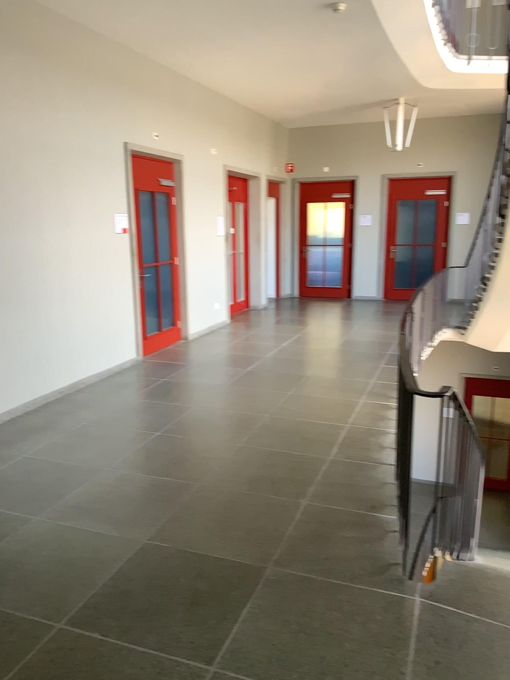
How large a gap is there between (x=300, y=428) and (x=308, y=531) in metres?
1.51

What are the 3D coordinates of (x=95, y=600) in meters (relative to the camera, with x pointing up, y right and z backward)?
(-1.16, -0.69, -2.46)

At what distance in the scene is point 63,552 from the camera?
2824 millimetres

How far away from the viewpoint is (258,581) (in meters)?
2.59

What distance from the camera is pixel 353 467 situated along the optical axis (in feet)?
12.4

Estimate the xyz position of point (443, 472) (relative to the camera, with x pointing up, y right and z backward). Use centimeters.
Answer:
(-77, 104, -311)

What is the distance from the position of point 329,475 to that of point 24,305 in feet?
9.75

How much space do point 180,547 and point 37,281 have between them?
3.02m

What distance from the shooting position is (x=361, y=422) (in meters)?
4.61

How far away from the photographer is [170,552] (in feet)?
9.25

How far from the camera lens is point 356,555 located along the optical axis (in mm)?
2785

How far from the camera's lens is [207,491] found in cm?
346

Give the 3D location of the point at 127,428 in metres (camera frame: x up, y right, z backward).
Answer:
(-0.76, -1.00, -4.50)

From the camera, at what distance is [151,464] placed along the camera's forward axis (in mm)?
3832

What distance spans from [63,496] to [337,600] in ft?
5.84

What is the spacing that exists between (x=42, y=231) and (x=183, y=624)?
147 inches

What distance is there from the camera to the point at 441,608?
2.42 meters

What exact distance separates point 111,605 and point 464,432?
191 cm
